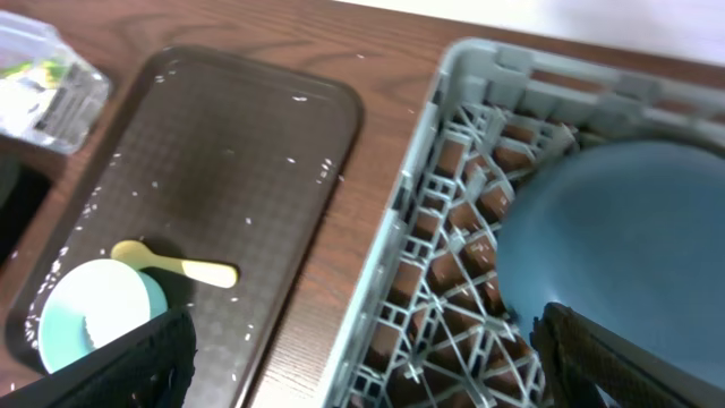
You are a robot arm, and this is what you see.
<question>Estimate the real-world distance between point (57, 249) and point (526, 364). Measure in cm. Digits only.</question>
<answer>52.5</answer>
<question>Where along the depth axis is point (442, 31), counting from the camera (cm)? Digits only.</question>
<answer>43.0</answer>
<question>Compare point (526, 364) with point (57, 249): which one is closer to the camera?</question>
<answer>point (526, 364)</answer>
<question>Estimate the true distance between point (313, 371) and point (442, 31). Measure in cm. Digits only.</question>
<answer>40.0</answer>
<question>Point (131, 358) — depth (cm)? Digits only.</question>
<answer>7.1</answer>
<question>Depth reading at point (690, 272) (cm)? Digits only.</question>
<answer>23.0</answer>
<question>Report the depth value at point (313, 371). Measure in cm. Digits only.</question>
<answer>35.9</answer>
